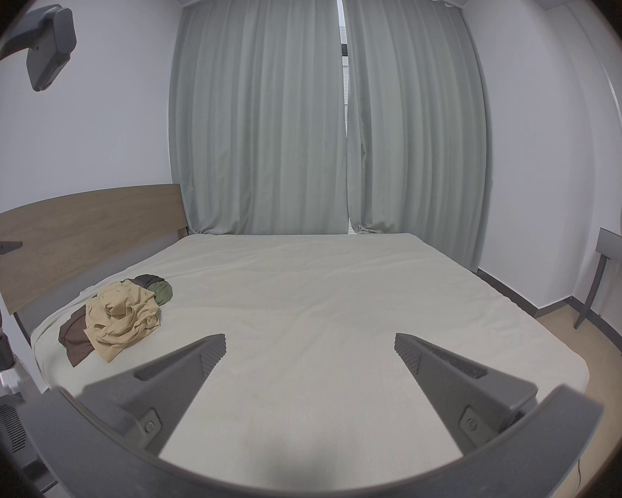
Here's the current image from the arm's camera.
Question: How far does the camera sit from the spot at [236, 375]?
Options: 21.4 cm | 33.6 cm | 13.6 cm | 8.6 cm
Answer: 33.6 cm

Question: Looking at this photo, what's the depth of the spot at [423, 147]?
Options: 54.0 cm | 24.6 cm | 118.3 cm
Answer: 118.3 cm

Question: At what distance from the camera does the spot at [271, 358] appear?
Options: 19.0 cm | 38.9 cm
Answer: 38.9 cm

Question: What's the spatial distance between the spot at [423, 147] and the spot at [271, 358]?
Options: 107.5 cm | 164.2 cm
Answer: 164.2 cm

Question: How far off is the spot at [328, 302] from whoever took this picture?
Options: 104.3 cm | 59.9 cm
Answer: 59.9 cm

